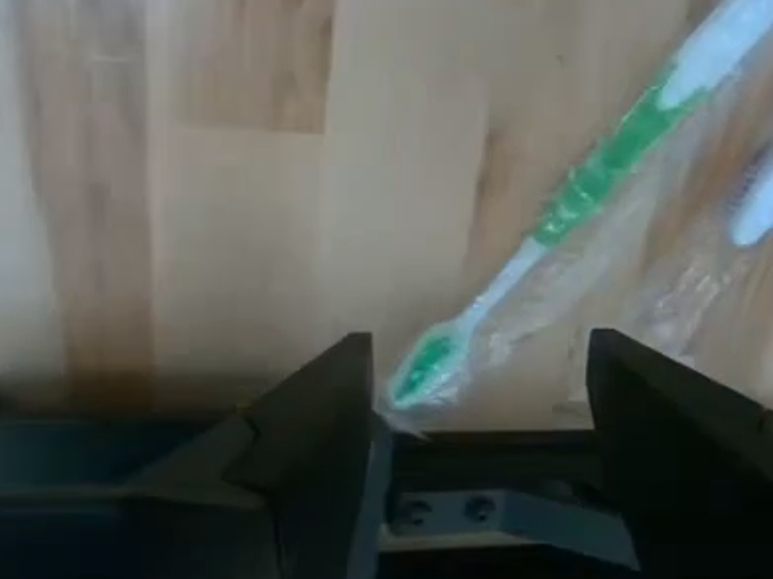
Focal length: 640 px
Which way, and how far, should the hand shift sideways to be centered on the wrapped green toothbrush at pixel (618, 172)? A rough figure will do. -> I need to move sideways to line up with the wrapped green toothbrush at pixel (618, 172), and the move is 5 cm to the right.
What's the z-distance of the wrapped green toothbrush at pixel (618, 172) from the camera? A rough figure will do. -> The z-distance from the camera to the wrapped green toothbrush at pixel (618, 172) is 19 cm.
